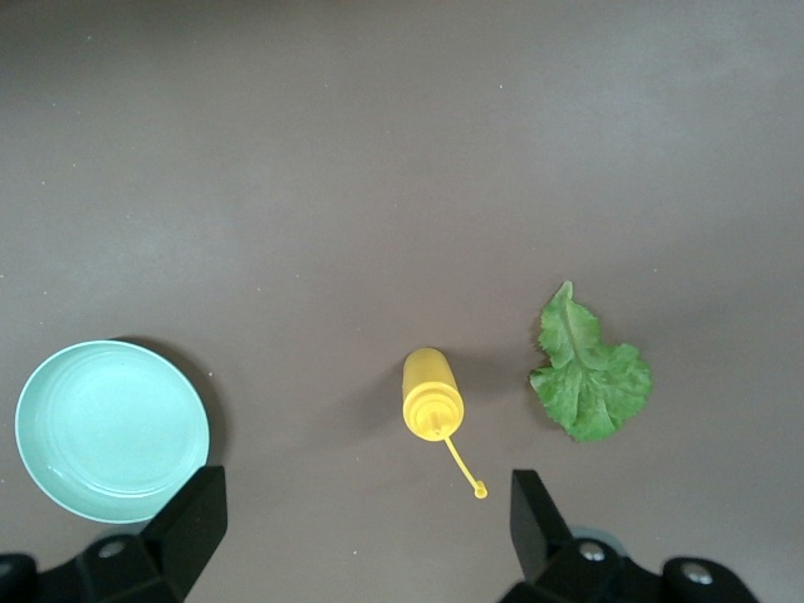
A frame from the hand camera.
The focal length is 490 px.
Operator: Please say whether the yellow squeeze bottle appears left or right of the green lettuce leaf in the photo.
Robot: Left
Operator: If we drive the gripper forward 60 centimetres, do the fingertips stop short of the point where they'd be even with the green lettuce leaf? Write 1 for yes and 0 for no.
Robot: 0
